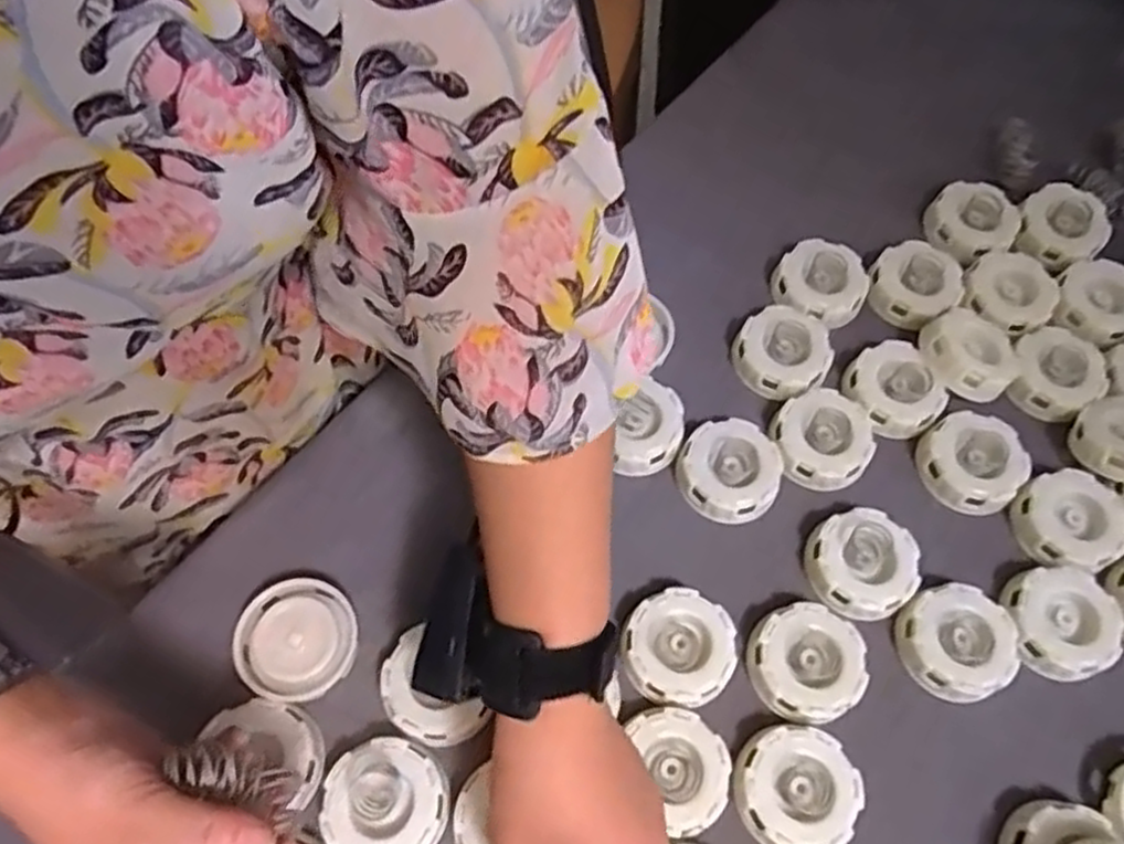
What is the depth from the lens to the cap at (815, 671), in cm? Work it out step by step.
Opposite edges: (745, 662), (866, 662)
True span across the line of sight ≈ 7.0 cm
Span in pixels = 866 − 745 = 121 px
Focal length ≈ 820 px
Distance from the camera = focal length × true span / span in pixels = 820 × 7.0 / 121 = 47.4 cm
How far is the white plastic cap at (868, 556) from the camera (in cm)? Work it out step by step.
Opposite edges: (802, 559), (919, 559)
True span across the line of sight ≈ 7.2 cm
Span in pixels = 919 − 802 = 117 px
Distance from the camera = focal length × true span / span in pixels = 820 × 7.2 / 117 = 50.5 cm
